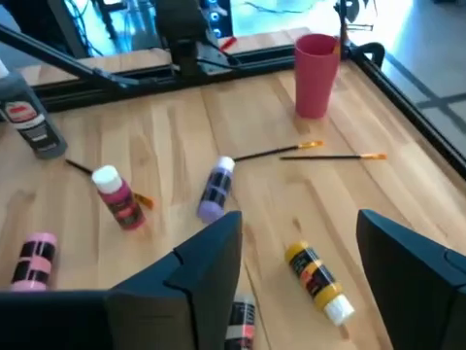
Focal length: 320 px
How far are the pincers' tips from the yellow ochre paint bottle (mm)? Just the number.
264
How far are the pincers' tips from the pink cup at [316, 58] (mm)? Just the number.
424
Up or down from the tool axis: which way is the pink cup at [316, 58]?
up
